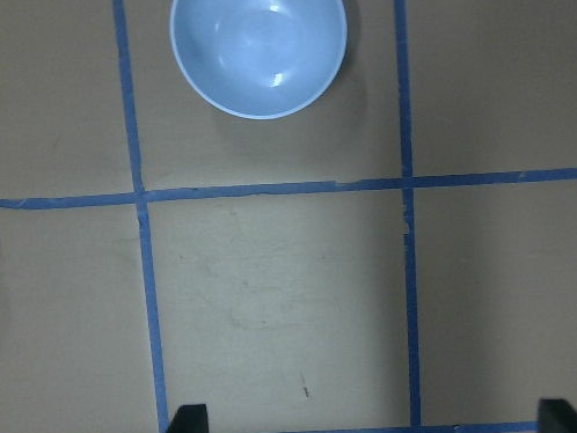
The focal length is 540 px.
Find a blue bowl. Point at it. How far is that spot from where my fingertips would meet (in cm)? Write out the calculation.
Where the fingertips would meet: pixel (369, 413), depth ≈ 16.0 cm
Blue bowl: pixel (258, 24), depth ≈ 45.2 cm
Ahead = object depth - fingertip depth = 45.2 - 16.0 = 29.2 cm
Right of the fingertips ≈ -7.0 cm
Down from the fingertips ≈ -22.3 cm
Total distance = √(ahead² + right² + down²) = √(29.2² + (-7.0)² + (-22.3)²) = 37.4 cm
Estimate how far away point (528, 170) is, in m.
0.48
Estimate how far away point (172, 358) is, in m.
0.51
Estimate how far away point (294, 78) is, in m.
0.46
